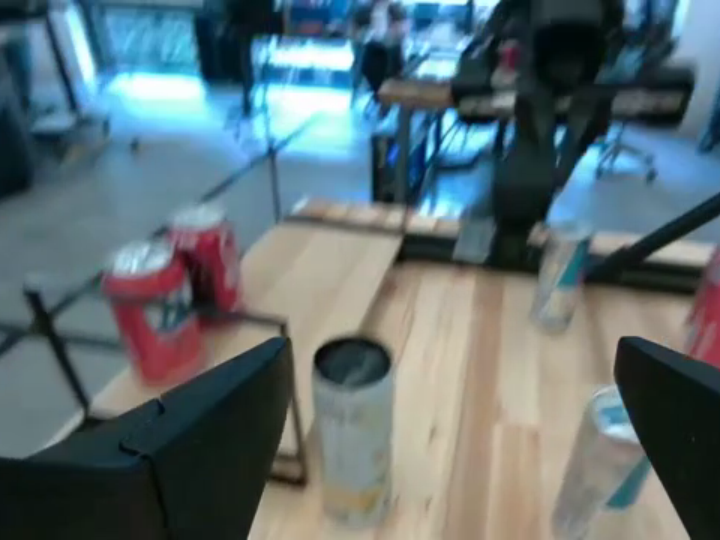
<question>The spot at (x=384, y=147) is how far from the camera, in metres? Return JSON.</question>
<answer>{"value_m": 2.88}</answer>
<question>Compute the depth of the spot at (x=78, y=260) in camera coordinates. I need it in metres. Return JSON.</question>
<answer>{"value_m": 2.40}</answer>
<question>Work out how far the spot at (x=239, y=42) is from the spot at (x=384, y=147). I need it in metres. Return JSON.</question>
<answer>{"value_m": 2.43}</answer>
